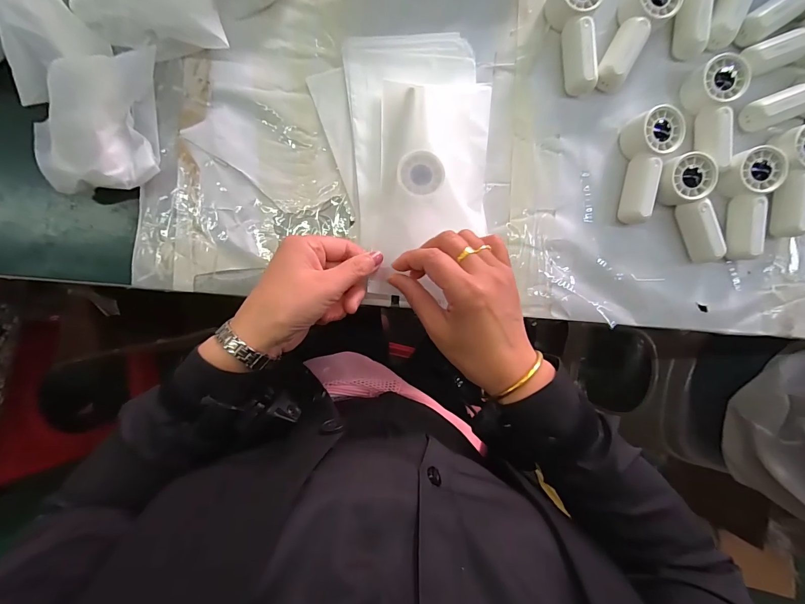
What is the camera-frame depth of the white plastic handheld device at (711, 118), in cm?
37.2
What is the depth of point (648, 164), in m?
0.353
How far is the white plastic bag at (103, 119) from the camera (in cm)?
33.1
